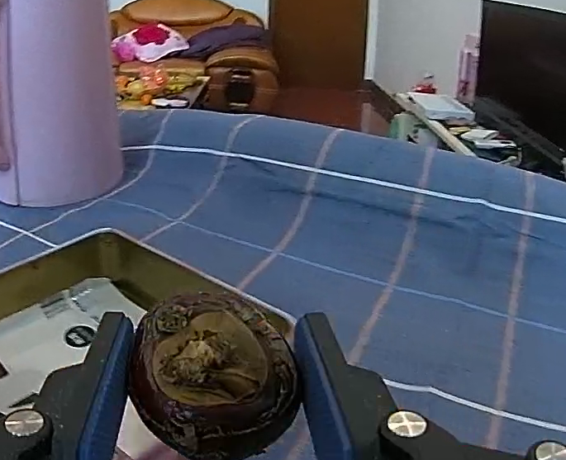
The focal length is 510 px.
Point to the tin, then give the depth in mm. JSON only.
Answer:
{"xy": [121, 258], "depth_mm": 304}

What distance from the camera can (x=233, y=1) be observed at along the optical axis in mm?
3927

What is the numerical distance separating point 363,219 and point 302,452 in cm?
21.4

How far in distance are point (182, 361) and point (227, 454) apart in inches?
0.88

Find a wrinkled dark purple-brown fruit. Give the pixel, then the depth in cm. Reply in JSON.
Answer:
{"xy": [211, 381], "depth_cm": 10.0}

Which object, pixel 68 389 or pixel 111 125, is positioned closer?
pixel 68 389

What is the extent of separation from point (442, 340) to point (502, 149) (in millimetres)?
1585

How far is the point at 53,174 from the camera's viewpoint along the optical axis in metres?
0.41

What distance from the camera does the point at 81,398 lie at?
0.08 metres

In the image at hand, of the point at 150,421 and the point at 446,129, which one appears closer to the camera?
the point at 150,421

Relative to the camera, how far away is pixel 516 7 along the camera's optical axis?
63.94 inches

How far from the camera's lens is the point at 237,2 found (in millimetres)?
3937

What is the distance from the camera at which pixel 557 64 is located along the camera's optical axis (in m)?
1.43

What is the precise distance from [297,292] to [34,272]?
166 mm

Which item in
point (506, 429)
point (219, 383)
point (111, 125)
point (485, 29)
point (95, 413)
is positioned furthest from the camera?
point (485, 29)

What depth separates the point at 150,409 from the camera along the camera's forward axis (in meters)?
0.10

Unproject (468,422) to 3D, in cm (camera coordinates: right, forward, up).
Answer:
(9.7, 23.6, -9.8)

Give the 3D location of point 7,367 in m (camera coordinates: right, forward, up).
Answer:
(-0.145, 0.237, -0.077)

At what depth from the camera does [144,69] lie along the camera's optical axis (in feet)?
9.48
